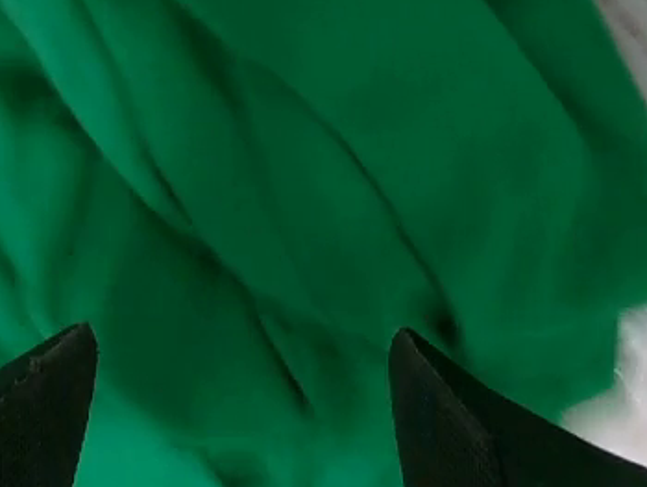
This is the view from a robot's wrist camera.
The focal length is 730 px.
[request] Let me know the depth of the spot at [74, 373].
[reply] The spot at [74, 373] sits about 132 mm away.
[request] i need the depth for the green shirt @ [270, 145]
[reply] It's 153 mm away.
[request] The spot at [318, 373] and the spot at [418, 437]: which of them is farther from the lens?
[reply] The spot at [318, 373] is deeper.
